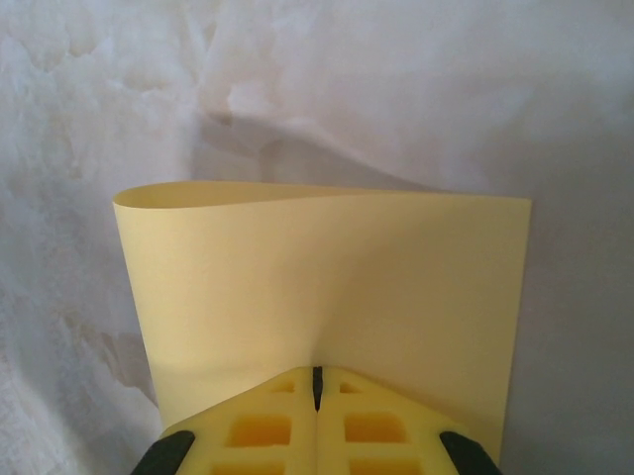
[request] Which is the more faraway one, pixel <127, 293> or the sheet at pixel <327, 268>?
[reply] pixel <127, 293>
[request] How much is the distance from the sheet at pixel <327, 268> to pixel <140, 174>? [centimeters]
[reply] 7.9 cm
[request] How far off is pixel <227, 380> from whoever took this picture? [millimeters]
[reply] 107 mm
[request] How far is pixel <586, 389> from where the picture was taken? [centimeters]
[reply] 6.2 cm
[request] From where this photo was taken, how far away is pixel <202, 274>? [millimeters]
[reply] 103 mm
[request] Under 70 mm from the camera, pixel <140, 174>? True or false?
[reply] false
